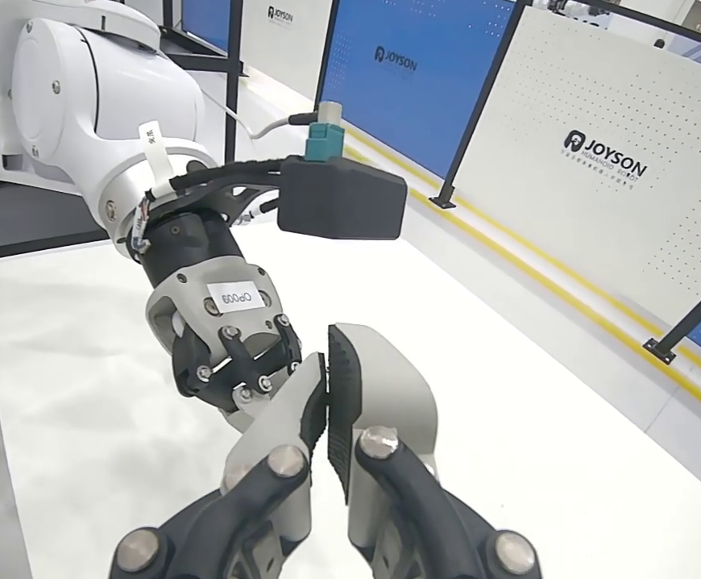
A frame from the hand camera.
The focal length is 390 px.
depth at the surface at (537, 274) (inches):
71.7
the surface at (646, 352) depth from viewpoint (inches):
65.2
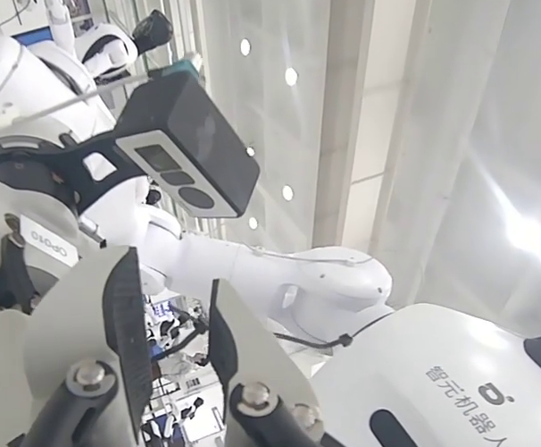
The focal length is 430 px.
depth at the surface at (247, 344) (inches):
3.9
the surface at (68, 358) depth from viewpoint (inches):
3.5
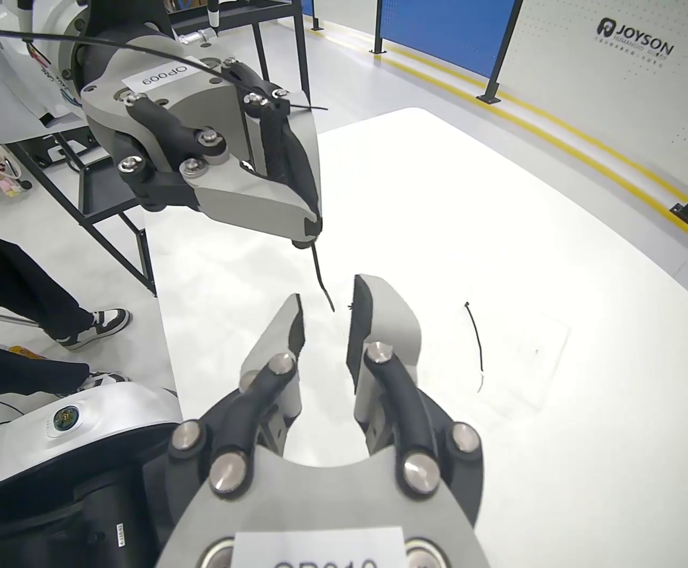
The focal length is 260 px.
depth at the surface at (128, 559) (inches):
16.4
the surface at (326, 250) depth from viewpoint (inches):
13.4
